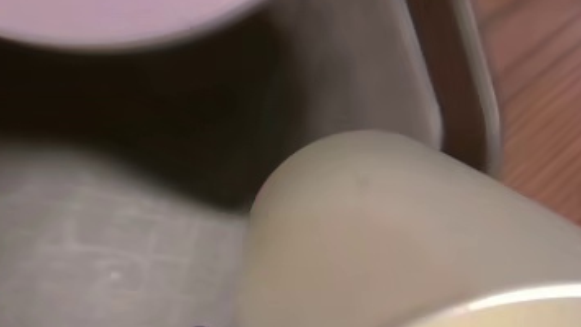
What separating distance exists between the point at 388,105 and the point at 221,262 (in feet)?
0.263

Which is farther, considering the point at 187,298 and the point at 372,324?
the point at 187,298

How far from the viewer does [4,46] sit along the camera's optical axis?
0.130 m

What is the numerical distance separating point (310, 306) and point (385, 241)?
0.016 meters

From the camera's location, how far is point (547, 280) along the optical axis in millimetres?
68

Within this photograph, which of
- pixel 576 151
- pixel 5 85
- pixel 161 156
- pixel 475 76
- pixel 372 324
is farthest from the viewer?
pixel 576 151

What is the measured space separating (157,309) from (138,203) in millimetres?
38

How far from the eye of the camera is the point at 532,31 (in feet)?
0.713

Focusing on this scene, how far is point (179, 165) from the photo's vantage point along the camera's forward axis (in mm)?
162

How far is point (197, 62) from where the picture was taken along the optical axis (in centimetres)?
15.7

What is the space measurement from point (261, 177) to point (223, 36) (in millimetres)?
47

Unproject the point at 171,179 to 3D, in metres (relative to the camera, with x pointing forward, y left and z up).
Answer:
(0.162, 0.037, -0.005)

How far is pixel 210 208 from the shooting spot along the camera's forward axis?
17.1cm

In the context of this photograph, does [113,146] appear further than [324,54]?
No

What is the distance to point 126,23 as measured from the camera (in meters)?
0.105

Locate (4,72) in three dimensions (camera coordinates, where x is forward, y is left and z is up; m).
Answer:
(0.131, 0.075, 0.024)

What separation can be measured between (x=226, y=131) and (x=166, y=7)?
2.37 inches

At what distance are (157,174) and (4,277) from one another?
5.4 cm

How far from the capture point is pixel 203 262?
6.86 inches

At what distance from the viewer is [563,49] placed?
22.8 centimetres

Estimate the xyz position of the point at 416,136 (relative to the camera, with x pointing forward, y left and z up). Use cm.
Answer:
(20.1, -4.5, 1.0)

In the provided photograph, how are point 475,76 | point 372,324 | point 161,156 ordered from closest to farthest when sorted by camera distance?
point 372,324
point 161,156
point 475,76

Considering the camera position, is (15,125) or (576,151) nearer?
(15,125)
